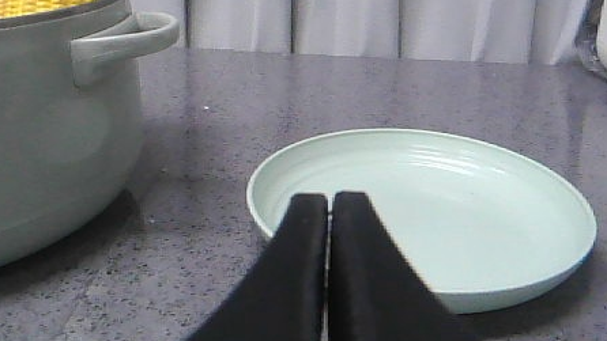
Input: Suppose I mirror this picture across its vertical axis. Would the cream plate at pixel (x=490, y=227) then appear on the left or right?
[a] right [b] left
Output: b
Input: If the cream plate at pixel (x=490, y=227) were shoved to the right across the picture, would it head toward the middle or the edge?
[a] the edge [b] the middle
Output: a
